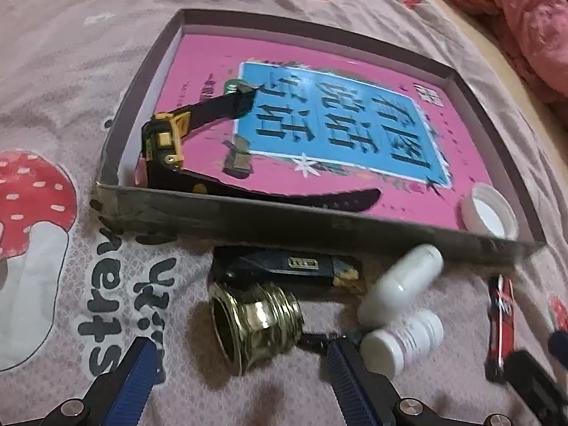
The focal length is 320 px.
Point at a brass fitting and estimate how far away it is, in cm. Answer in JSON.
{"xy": [256, 324], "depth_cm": 13.0}
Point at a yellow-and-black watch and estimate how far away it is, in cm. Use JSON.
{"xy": [167, 146], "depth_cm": 13.9}
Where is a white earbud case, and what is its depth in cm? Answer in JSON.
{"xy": [403, 285], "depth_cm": 14.8}
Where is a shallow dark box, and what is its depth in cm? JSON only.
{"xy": [303, 227], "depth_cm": 15.8}
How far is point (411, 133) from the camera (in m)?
0.231
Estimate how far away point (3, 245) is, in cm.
14.8
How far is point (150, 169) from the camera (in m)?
0.143
